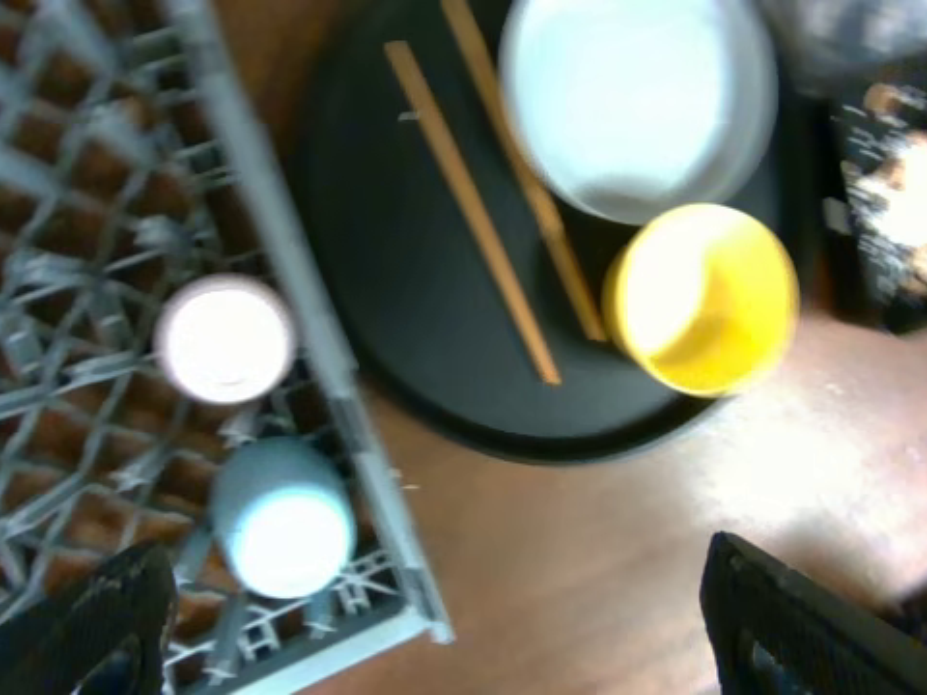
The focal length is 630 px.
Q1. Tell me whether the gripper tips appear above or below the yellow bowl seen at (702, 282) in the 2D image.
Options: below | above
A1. below

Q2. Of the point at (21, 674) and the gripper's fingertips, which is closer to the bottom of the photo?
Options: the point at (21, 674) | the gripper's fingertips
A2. the point at (21, 674)

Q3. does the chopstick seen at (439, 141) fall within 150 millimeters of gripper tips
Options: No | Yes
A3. No

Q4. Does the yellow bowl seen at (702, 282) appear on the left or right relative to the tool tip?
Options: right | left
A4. right

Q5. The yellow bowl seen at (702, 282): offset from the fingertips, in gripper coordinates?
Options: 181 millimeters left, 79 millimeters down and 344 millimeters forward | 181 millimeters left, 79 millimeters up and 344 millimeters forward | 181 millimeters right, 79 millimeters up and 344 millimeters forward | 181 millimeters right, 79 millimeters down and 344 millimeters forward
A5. 181 millimeters right, 79 millimeters down and 344 millimeters forward

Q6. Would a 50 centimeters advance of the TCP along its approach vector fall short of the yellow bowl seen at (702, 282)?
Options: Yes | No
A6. No

